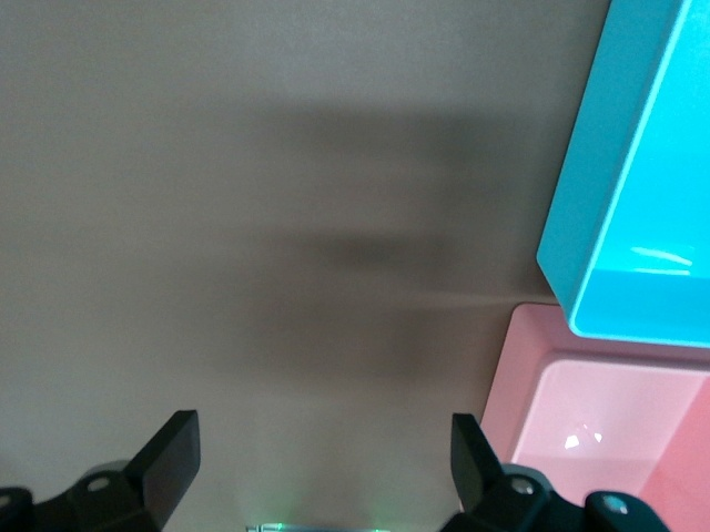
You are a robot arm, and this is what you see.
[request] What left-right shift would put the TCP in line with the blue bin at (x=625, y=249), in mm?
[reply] right: 255
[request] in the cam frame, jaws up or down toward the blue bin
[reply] up
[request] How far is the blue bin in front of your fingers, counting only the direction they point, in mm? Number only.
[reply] 227
